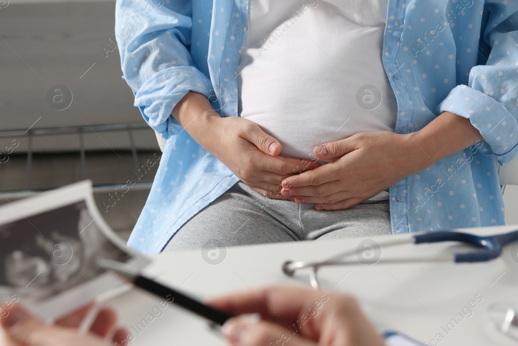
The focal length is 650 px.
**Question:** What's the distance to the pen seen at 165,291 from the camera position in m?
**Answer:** ~0.395 m

